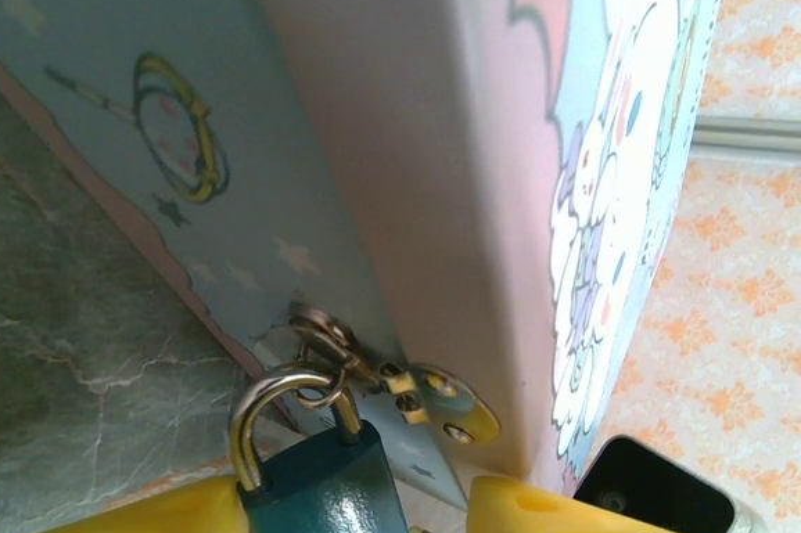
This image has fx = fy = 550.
Does the hasp @ (x=434, y=399) lie left or right of the jaws?
A. right
B. left
Answer:
A
how far is the hasp @ (x=434, y=399) off the gripper line vertically in the hand cam
A. down by 2.2 centimeters
B. up by 2.2 centimeters
Answer:
B
For the padlock @ (x=331, y=514), what's the left/right correction for the gripper, in centimeters?
Answer:
left by 0.4 centimeters
From the camera, how far is the hasp @ (x=434, y=399)?
A. 18.2 centimeters
B. 1.8 centimeters
C. 3.9 centimeters
D. 8.4 centimeters
Answer:
D
